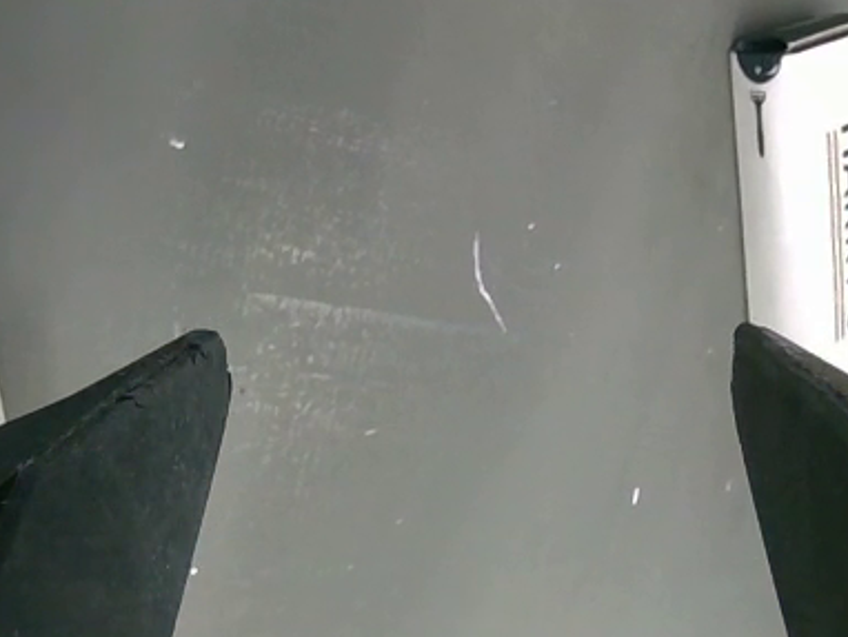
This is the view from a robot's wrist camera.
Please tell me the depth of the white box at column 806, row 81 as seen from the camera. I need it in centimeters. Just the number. 33.4
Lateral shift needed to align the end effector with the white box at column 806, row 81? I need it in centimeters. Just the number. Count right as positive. +12.7
